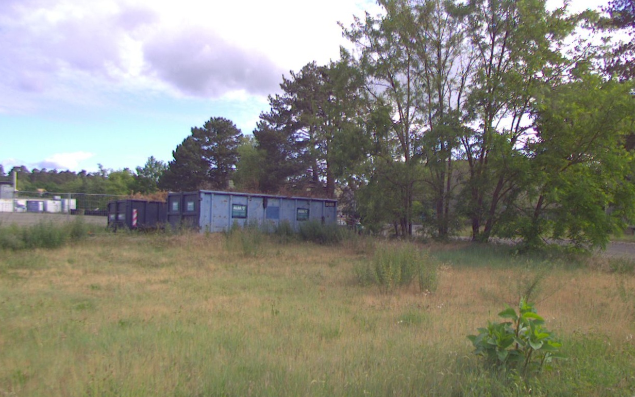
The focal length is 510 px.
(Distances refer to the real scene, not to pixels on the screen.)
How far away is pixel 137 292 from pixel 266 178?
48454mm

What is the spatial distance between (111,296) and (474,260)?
360 inches

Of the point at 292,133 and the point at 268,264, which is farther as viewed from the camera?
the point at 292,133

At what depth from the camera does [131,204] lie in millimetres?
23278

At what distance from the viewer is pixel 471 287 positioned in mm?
9820

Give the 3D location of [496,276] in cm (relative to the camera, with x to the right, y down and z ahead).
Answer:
(391, 163, 1097)

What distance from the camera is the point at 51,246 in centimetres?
1303

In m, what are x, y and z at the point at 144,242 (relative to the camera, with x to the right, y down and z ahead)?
(-4.80, 1.18, 14.37)

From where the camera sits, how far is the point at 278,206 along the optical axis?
19.8 m

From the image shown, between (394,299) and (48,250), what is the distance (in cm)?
899

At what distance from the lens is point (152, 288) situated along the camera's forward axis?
8851mm

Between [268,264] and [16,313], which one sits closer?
[16,313]

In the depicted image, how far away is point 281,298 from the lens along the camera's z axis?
8339 mm

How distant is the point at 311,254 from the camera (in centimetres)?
1435

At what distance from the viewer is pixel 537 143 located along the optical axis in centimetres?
1719

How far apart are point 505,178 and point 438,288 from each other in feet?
32.5

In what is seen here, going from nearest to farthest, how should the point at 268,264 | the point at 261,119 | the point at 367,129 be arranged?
the point at 268,264 → the point at 367,129 → the point at 261,119

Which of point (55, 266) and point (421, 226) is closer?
point (55, 266)

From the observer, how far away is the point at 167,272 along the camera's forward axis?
35.0 ft

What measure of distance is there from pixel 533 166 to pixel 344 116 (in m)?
6.87

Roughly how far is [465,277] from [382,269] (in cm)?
234

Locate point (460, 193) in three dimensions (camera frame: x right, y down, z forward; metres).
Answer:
(4.76, -0.17, 16.85)

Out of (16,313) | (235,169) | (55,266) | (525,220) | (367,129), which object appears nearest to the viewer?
(16,313)
